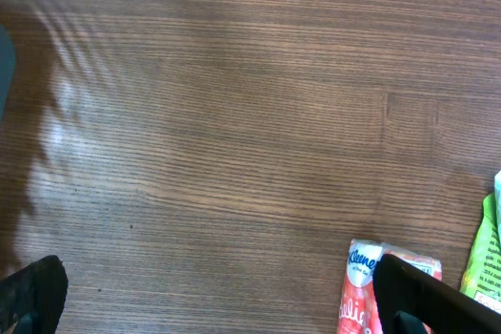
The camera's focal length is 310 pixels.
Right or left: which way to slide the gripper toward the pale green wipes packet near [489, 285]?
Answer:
Aligning the TCP with the pale green wipes packet near [489, 285] requires a shift to the right.
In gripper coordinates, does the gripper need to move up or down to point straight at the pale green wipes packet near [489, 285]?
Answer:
For pointing at the pale green wipes packet near [489, 285], the required vertical shift in the gripper's own frame is down.
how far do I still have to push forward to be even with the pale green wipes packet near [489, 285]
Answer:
The remaining forward travel before the fingers are even with the pale green wipes packet near [489, 285] is 2.7 in.
